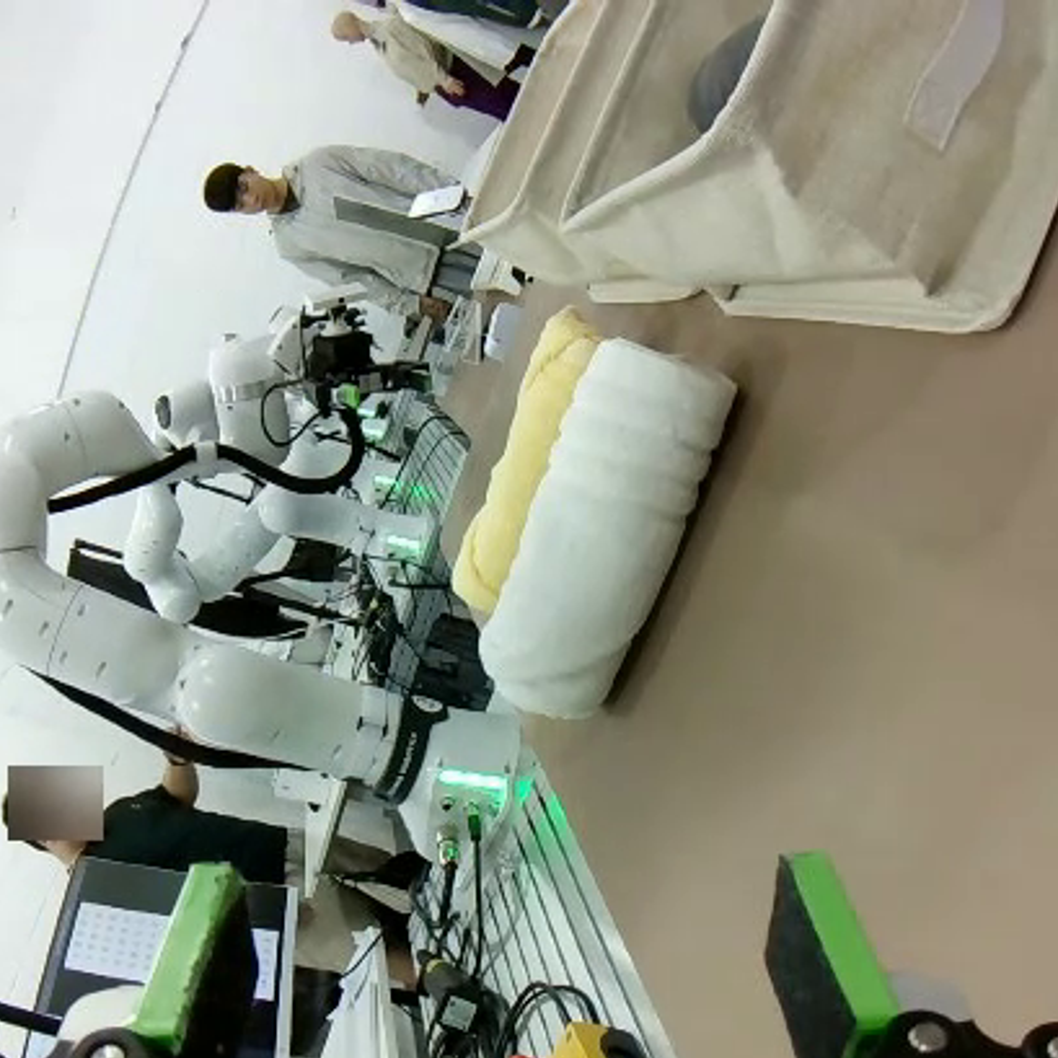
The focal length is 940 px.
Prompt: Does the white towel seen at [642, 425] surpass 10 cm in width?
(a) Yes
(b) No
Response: b

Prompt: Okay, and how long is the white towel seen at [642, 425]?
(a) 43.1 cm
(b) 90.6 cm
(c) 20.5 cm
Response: c

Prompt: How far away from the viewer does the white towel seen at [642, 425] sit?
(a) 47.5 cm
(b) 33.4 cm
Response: a

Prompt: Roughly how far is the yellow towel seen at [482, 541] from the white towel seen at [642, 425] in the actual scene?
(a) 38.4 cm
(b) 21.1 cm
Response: b

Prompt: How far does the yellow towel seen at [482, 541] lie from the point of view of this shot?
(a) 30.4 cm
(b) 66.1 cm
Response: b

